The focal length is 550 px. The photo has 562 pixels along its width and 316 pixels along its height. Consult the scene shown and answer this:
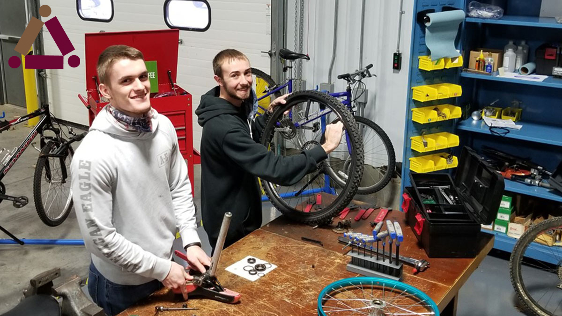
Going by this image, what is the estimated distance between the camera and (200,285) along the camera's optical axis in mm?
1896

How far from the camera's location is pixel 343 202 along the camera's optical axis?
8.13ft

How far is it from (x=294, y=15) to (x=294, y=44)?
26 cm

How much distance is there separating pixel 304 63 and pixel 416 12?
1.66 meters

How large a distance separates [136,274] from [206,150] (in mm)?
718

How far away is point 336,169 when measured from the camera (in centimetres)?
478

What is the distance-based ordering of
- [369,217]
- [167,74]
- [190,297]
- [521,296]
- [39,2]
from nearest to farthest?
[190,297] → [369,217] → [521,296] → [167,74] → [39,2]

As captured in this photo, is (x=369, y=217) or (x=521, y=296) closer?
(x=369, y=217)

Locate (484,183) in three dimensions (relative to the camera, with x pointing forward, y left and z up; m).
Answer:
(2.46, -0.91, -0.11)

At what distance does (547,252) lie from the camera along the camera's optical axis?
11.8ft

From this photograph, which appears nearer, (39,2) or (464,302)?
(464,302)

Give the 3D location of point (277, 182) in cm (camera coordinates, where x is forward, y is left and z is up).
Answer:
(229, 1, -10)

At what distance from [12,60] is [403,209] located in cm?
251

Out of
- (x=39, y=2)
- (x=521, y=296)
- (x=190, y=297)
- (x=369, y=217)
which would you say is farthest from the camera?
(x=39, y=2)

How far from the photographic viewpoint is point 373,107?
187 inches

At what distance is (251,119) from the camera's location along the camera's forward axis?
2.67m

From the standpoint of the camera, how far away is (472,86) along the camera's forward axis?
4.17 meters

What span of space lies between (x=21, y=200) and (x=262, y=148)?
254 cm

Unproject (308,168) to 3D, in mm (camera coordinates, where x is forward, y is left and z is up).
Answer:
(2248, -112, -42)

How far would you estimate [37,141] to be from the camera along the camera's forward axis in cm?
668

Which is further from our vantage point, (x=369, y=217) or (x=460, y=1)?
(x=460, y=1)

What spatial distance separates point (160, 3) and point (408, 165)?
130 inches

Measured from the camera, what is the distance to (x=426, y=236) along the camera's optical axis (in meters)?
2.28
